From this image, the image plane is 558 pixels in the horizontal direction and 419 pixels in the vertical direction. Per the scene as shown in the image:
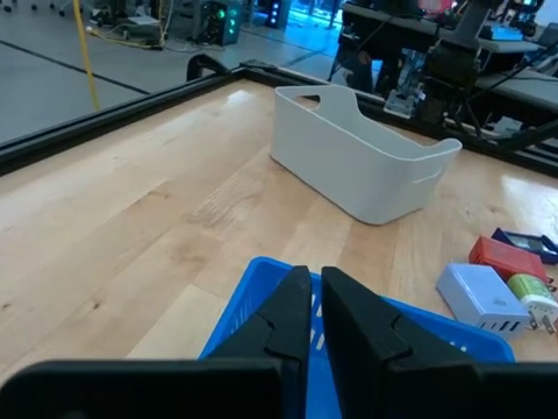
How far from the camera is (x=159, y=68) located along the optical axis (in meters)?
3.638

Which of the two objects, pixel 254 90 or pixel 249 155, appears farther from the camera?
pixel 254 90

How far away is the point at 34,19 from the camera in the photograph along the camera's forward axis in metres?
4.188

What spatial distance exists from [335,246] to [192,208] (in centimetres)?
14.2

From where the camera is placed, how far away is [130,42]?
4.187 m

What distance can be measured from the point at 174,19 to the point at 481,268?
527.1 cm

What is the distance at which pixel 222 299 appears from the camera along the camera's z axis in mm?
278

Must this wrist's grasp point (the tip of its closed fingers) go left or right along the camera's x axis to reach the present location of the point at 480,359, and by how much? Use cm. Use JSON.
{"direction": "right", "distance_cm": 10.7}

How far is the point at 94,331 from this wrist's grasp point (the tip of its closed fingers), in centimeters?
18.7

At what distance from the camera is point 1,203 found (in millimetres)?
312

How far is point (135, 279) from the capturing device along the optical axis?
27.5 centimetres

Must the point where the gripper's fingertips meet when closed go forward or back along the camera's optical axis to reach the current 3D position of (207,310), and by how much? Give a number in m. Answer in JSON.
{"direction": "forward", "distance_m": 0.158}

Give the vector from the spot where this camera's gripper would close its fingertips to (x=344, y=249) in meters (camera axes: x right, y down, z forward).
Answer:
(0.053, 0.018, 0.251)

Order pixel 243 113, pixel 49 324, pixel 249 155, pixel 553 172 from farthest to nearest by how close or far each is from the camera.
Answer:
pixel 553 172
pixel 243 113
pixel 249 155
pixel 49 324

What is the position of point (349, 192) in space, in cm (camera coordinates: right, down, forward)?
(7.5, -1.8, 40.3)

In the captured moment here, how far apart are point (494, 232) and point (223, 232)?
0.305m

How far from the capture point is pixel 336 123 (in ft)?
1.824

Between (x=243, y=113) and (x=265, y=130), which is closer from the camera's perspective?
(x=265, y=130)

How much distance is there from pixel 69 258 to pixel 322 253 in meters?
0.208

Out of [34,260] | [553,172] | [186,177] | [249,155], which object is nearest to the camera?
[34,260]

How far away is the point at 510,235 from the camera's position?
415mm

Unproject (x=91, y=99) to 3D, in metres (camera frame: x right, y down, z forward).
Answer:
(-1.354, -0.792, 2.708)

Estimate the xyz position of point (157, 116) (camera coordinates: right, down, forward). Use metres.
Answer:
(-0.169, -0.128, 0.523)

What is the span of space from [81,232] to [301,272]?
26.2 centimetres

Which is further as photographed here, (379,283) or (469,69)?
(469,69)

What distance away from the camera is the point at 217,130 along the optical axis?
1.723 feet

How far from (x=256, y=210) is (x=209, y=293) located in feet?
0.408
